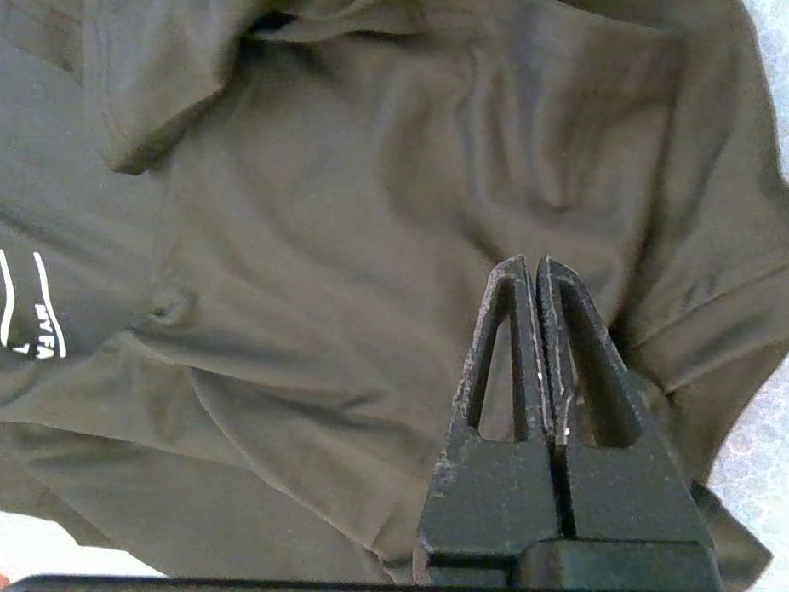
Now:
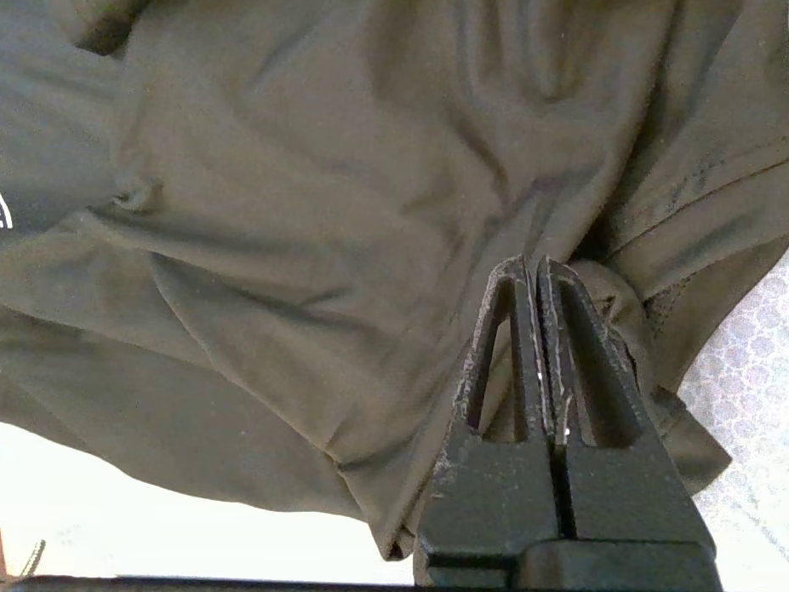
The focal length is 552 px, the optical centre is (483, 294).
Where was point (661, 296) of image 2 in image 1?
[682, 390]
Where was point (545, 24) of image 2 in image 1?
[548, 146]
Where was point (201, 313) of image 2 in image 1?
[242, 422]
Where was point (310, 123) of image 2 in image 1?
[335, 242]
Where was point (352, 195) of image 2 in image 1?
[379, 306]
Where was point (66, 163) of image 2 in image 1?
[110, 285]
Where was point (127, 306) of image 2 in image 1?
[172, 417]
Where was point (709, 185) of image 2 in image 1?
[718, 288]
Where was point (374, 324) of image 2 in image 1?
[408, 425]
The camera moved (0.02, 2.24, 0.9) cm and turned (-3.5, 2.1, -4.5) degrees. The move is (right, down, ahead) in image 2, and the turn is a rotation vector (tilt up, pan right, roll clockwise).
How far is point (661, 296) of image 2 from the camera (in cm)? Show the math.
In image 1: (682, 390)
Lens distortion: small
Corrected for the turn = (682, 390) rotated by (3.5, -2.1, 4.5) degrees = (651, 369)
Disparity in y = 369 - 296 = 73 px
Pixels from centre = 369 - 294 = 75 px
Depth = (focal length * move down - pixels from centre * move ahead) / disparity = (552 * 2.24 - 75 * 0.9) / 73 = (1236.48 - 67.5) / 73 = 1168.98 / 73 = 16.0 cm
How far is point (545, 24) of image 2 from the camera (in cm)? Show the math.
In image 1: (548, 146)
Lens distortion: small
Corrected for the turn = (548, 146) rotated by (3.5, -2.1, 4.5) degrees = (541, 115)
Disparity in y = 115 - 24 = 91 px
Pixels from centre = 115 - 294 = -179 px
Depth = (focal length * move down - pixels from centre * move ahead) / disparity = (552 * 2.24 - (-179) * 0.9) / 91 = (1236.48 - (-161.1)) / 91 = 1397.58 / 91 = 15.4 cm
